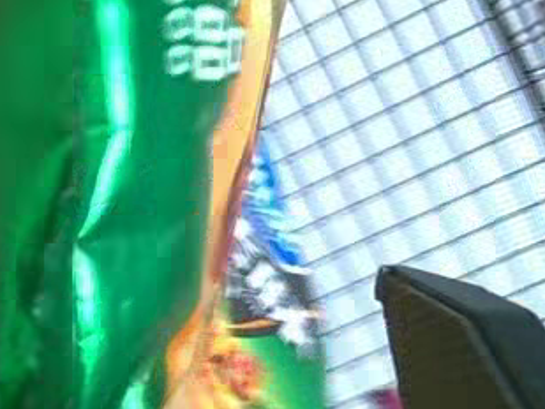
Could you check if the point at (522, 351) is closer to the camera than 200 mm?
Yes
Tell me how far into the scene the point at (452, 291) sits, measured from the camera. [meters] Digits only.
0.091
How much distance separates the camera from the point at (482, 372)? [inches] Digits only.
3.1
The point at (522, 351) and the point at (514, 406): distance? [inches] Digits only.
0.3
